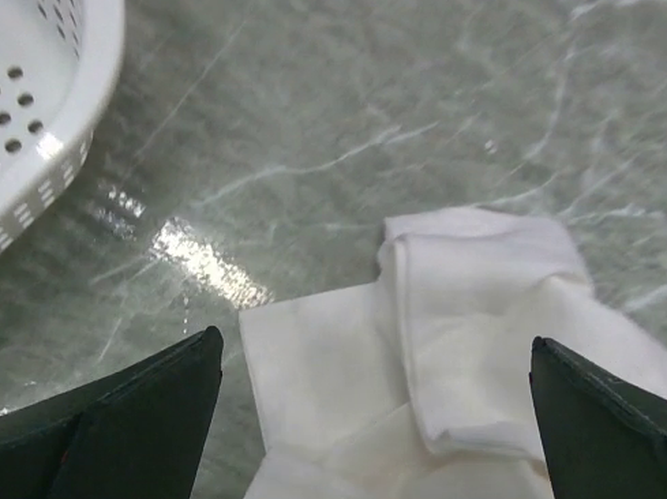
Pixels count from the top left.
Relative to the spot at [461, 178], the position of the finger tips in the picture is lower.
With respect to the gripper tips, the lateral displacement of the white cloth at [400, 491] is 0.008 meters right.
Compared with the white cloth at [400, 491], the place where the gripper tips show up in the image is higher.
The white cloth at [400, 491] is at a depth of 0.233 meters.
